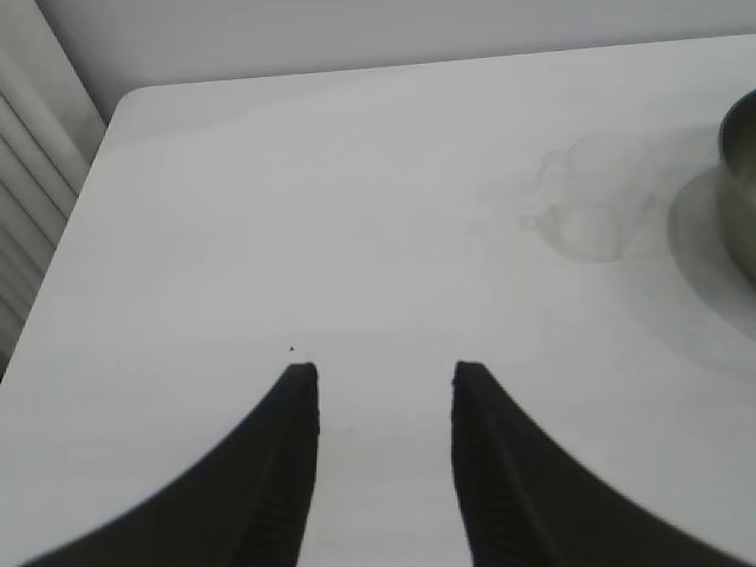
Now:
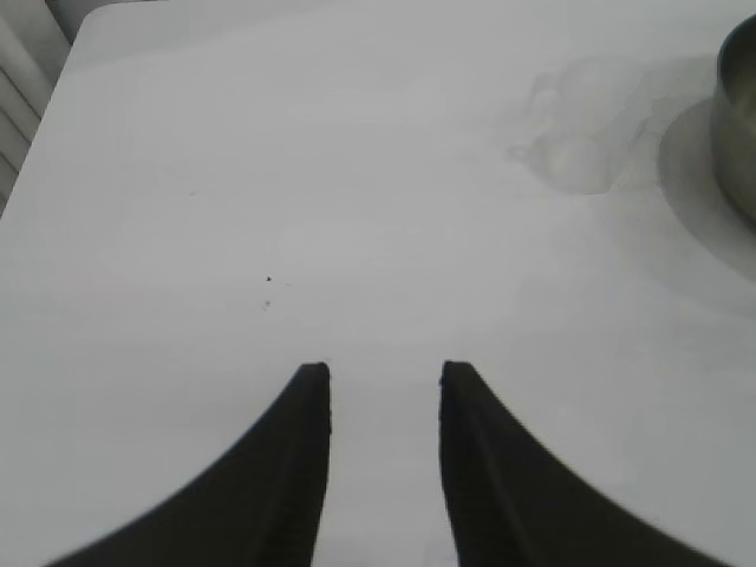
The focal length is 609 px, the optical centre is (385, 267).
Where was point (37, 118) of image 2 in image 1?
[74, 196]
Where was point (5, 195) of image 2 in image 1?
[43, 270]
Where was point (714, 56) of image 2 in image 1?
[716, 128]
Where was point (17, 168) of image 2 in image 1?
[55, 244]
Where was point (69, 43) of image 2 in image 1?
[105, 123]
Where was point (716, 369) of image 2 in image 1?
[734, 437]
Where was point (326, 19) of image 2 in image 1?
[345, 99]
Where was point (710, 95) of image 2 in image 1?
[715, 164]
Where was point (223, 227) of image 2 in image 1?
[246, 296]
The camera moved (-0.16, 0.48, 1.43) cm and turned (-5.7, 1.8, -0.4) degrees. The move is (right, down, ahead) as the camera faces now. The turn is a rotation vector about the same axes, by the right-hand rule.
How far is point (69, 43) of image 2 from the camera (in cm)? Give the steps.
Match in image 1: (105, 123)
Lens distortion: small
Corrected for the turn = (105, 123) rotated by (5.7, -1.8, 0.4) degrees = (74, 52)
Shift in y = 52 - 43 = 9 px, too small to triangulate
Depth ≈ 66.5 cm
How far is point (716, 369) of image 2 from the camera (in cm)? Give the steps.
Match in image 1: (734, 437)
Lens distortion: small
Corrected for the turn = (734, 437) rotated by (5.7, -1.8, 0.4) degrees = (701, 373)
Shift in x = 701 - 716 = -15 px
Pixels from centre = 701 - 385 = 316 px
Depth = (focal length · move right - pixels from centre · move ahead) / shift = (609 · (-0.16) - 316 · 1.43) / (-15) = (-97.44 - 451.88) / (-15) = -549.32 / (-15) = 36.6 cm
